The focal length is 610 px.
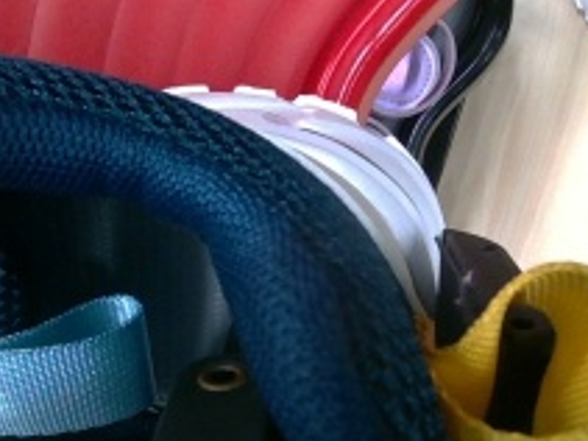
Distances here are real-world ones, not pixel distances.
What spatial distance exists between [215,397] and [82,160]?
3.2 cm

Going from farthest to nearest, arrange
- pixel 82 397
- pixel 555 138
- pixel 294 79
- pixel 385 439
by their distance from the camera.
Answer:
1. pixel 555 138
2. pixel 294 79
3. pixel 82 397
4. pixel 385 439

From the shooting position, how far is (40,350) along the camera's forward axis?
0.281 ft

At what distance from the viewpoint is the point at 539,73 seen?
0.445 m

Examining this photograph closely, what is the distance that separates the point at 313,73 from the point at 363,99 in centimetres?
1.6

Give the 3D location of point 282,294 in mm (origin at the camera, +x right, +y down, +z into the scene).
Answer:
(-1, 8, 67)

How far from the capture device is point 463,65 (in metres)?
0.359

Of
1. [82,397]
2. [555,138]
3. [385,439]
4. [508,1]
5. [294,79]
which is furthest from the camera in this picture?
[555,138]

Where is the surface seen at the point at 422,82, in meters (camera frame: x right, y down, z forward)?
(0.074, -0.079, 0.347)

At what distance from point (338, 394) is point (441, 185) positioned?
42.7 cm

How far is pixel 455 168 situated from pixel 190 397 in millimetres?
423

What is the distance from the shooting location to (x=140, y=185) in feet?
0.244

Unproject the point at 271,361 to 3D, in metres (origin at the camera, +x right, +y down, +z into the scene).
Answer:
(-0.002, 0.016, 0.067)

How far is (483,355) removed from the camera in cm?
7.5

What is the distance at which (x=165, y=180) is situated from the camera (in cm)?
7.3

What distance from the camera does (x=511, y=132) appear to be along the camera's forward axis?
454 mm

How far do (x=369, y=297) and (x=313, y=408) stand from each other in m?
0.014

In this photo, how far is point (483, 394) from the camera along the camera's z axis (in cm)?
7.6

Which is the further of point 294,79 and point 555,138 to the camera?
point 555,138

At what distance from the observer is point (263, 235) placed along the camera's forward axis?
70mm

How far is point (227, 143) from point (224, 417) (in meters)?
0.032

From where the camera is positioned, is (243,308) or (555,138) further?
(555,138)

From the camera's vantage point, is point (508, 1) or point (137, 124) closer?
point (137, 124)
